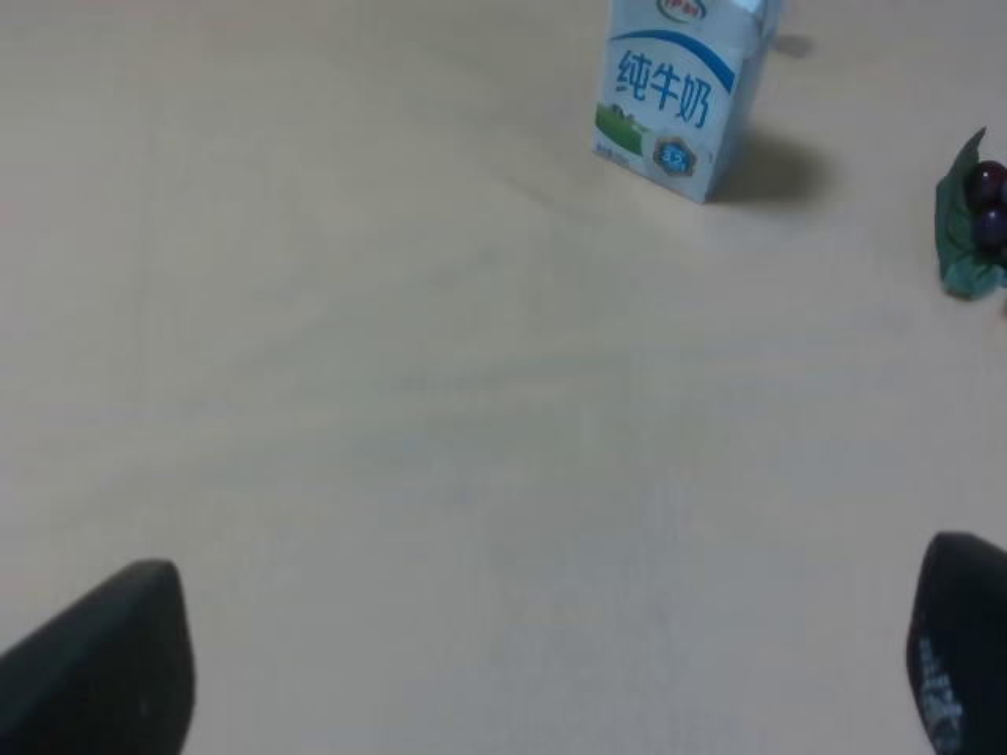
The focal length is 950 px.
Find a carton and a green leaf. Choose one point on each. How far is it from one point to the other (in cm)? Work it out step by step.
Carton: at (683, 58), depth ≈ 41.4 cm
Green leaf: at (970, 276), depth ≈ 44.1 cm
Difference in the image plane ≈ 16.3 cm
Depth difference = 44.1 - 41.4 = 2.7 cm
Total distance = √(difference in the image plane² + depth difference²) = √(16.3² + 2.7²) = 16.5 cm
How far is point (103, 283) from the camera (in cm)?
43.8
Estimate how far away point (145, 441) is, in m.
0.396
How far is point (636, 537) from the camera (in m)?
0.377
